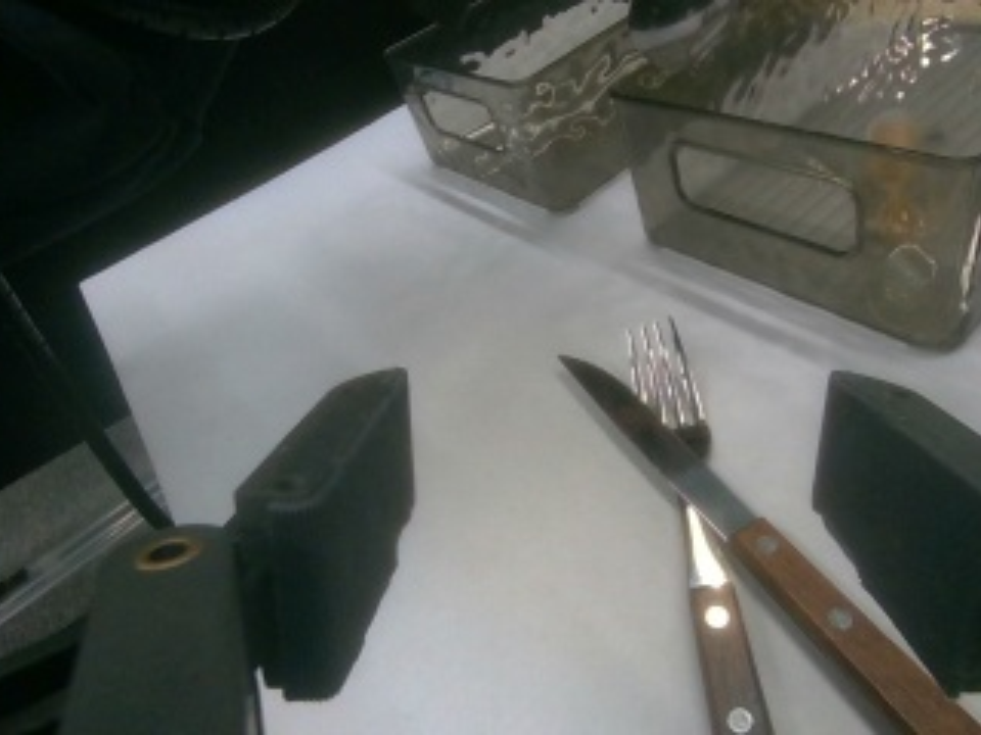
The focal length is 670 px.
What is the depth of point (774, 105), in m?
0.35
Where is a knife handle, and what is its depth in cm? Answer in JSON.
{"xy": [905, 693], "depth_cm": 15.5}
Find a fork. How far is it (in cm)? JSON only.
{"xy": [666, 387], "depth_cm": 25.7}
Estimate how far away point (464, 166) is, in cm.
42.3
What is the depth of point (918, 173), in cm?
19.3
